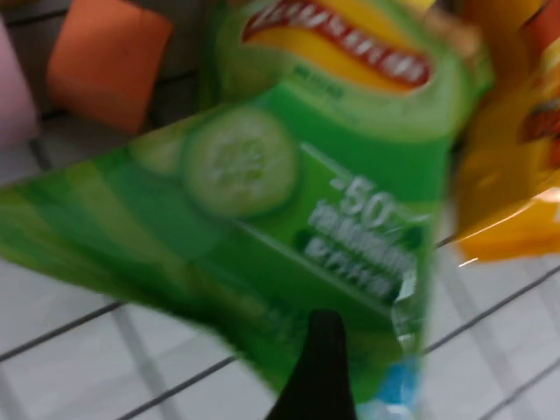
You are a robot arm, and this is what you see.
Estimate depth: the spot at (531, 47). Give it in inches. Approximately 8.9 inches
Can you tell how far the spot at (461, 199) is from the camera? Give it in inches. Approximately 10.2 inches
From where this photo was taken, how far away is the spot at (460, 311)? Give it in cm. Approximately 25.2 centimetres
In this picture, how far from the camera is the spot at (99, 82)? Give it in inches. Approximately 7.4 inches
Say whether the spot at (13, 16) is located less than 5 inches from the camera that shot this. No
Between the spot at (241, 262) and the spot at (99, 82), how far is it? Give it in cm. Approximately 10.3 centimetres
